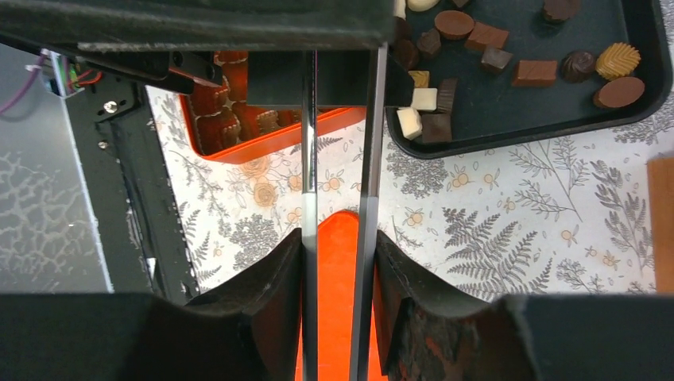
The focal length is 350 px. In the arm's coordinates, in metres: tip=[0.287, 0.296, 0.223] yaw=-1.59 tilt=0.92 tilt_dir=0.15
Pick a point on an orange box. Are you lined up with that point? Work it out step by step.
Orange box: pixel (338, 118)
Going straight down, the gripper lands at: (385, 217)
Error right in the image: about -0.041 m
Error up in the image: about 0.096 m
Image right, in the arm's axes = (cos(yaw), sin(yaw)) = (cos(-1.59), sin(-1.59)) = (-0.019, -1.000)
Image up, in the arm's axes = (-sin(yaw), cos(yaw)) = (1.000, -0.019)
Move = error right * image right + error up * image up = -0.041 * (-0.019, -1.000) + 0.096 * (1.000, -0.019) = (0.097, 0.039) m
Target = tip + move = (0.287, 0.296) + (0.097, 0.039) = (0.384, 0.335) m
Distance to move = sqrt(0.097^2 + 0.039^2) = 0.105 m
Lined up (within 0.02 m)? 0.105 >= 0.02, so no
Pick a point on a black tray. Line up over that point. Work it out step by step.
Black tray: pixel (504, 115)
Going straight down, the gripper lands at: (385, 217)
Error right in the image: about 0.117 m
Error up in the image: about 0.100 m
Image right, in the arm's axes = (cos(yaw), sin(yaw)) = (cos(-1.59), sin(-1.59)) = (-0.019, -1.000)
Image up, in the arm's axes = (-sin(yaw), cos(yaw)) = (1.000, -0.019)
Move = error right * image right + error up * image up = 0.117 * (-0.019, -1.000) + 0.100 * (1.000, -0.019) = (0.098, -0.119) m
Target = tip + move = (0.287, 0.296) + (0.098, -0.119) = (0.385, 0.177) m
Distance to move = sqrt(0.098^2 + (-0.119)^2) = 0.154 m
Lined up before moving (within 0.02 m)? 0.154 >= 0.02, so no
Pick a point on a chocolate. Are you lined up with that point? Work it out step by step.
Chocolate: pixel (455, 24)
Going straight down, the gripper lands at: (385, 217)
Error right in the image: about 0.070 m
Error up in the image: about 0.186 m
Image right, in the arm's axes = (cos(yaw), sin(yaw)) = (cos(-1.59), sin(-1.59)) = (-0.019, -1.000)
Image up, in the arm's axes = (-sin(yaw), cos(yaw)) = (1.000, -0.019)
Move = error right * image right + error up * image up = 0.070 * (-0.019, -1.000) + 0.186 * (1.000, -0.019) = (0.185, -0.074) m
Target = tip + move = (0.287, 0.296) + (0.185, -0.074) = (0.472, 0.222) m
Distance to move = sqrt(0.185^2 + (-0.074)^2) = 0.199 m
Lined up (within 0.02 m)? 0.199 >= 0.02, so no
